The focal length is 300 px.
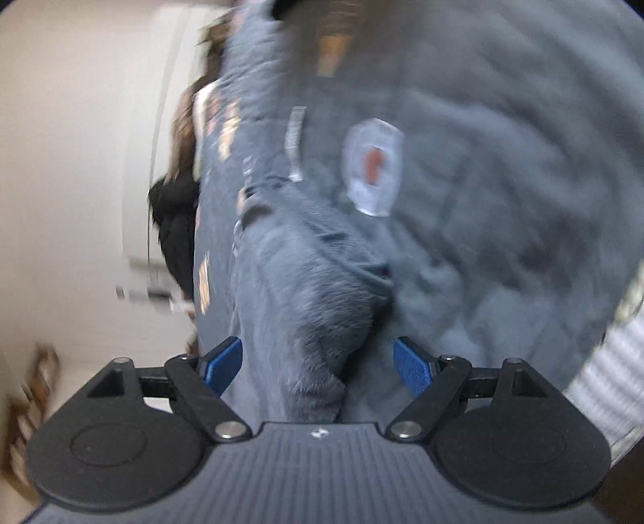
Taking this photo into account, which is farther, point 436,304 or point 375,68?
point 375,68

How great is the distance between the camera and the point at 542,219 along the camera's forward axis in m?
0.097

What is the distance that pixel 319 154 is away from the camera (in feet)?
0.854

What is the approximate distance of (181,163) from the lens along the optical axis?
1.342 metres

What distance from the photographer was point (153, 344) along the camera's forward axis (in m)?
2.265

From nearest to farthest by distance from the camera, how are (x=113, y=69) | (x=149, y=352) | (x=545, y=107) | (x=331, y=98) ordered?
(x=545, y=107)
(x=331, y=98)
(x=113, y=69)
(x=149, y=352)

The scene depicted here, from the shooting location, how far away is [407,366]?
11.1cm

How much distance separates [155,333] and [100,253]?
2.758 ft

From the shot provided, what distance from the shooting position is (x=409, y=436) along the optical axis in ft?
0.178

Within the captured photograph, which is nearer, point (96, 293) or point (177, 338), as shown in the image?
point (96, 293)

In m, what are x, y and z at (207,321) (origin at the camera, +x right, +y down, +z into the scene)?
(-0.377, 0.170, 0.947)

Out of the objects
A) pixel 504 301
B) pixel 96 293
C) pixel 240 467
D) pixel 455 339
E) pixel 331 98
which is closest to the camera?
pixel 240 467

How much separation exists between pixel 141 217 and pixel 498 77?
6.611 feet

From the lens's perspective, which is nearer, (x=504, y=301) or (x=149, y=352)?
(x=504, y=301)

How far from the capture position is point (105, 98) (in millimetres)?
1245

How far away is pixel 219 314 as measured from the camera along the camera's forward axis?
73.8 centimetres

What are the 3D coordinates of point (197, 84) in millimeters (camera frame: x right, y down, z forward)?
(-675, -1022, 1317)

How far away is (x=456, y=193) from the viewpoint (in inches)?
5.14

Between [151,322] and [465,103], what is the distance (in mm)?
2555

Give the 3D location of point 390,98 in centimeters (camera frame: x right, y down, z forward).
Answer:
(4.6, -11.1, 16.8)

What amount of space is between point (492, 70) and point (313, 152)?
194 mm

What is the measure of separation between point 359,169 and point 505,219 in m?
0.122

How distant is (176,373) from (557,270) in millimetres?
146
